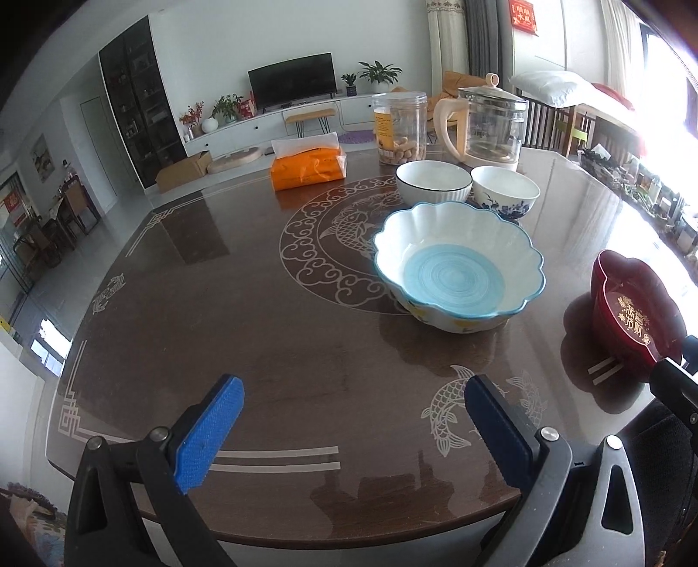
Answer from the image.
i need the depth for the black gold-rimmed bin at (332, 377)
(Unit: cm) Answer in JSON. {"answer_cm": null}
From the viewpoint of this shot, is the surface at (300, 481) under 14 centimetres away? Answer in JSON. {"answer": false}
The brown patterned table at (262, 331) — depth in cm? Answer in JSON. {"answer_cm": 27.2}
